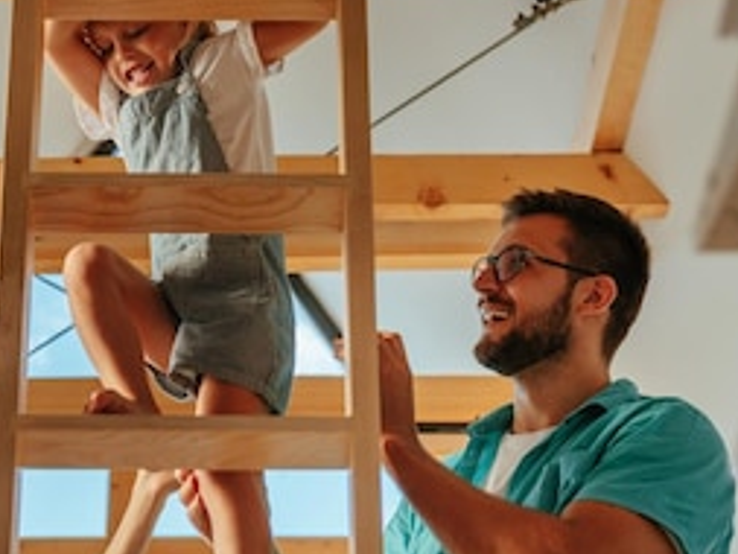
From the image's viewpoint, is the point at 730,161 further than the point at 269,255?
No

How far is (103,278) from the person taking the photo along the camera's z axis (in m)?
2.25

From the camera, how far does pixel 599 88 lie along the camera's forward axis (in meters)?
4.13

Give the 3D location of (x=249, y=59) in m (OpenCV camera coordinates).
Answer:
(-0.17, -0.31, 2.43)

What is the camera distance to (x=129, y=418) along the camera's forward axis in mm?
1754

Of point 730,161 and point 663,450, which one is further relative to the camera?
point 663,450

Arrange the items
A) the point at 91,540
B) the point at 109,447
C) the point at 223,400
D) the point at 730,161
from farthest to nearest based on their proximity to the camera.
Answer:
the point at 91,540, the point at 223,400, the point at 109,447, the point at 730,161

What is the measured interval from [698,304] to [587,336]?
204cm

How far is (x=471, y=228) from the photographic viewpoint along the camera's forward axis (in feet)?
14.4

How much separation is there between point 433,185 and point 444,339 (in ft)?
5.05

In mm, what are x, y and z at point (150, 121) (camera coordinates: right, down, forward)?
(-307, -219, 2377)

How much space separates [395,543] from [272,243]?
450 mm

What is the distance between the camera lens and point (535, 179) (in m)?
4.22

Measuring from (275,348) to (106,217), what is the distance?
481 mm

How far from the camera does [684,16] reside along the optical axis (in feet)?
12.7

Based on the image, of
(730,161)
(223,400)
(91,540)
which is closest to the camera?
(730,161)

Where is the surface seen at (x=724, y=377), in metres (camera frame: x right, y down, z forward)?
(0.86, 0.24, 4.29)

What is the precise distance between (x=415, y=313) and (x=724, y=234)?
4.76m

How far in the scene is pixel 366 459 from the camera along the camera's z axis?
1.79m

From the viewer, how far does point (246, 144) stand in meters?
2.36

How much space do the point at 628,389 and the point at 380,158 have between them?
2.03m

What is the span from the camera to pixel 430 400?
202 inches
